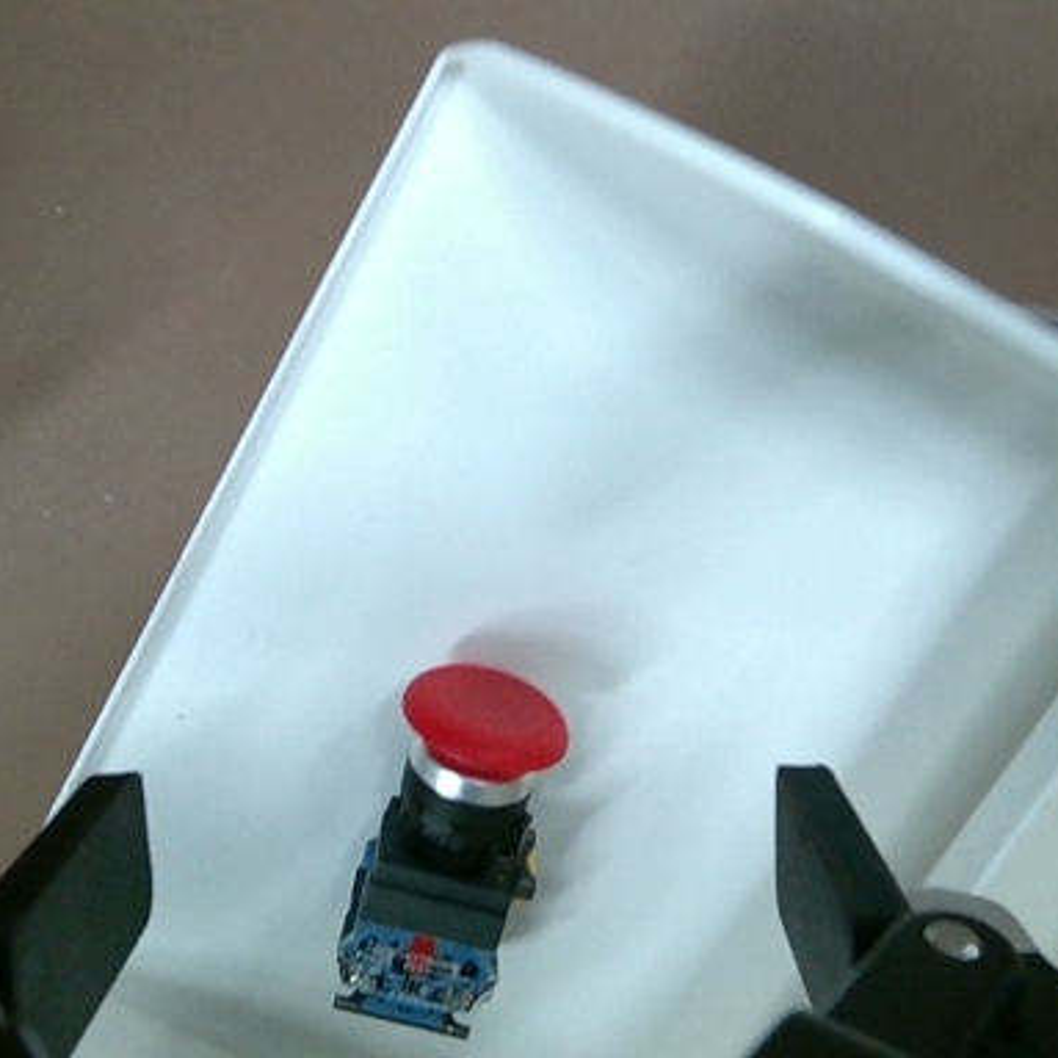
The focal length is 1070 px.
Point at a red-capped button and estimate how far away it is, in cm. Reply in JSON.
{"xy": [484, 719], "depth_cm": 24.8}
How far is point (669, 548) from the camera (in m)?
0.256
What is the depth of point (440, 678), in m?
0.258
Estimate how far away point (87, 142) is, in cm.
38.2
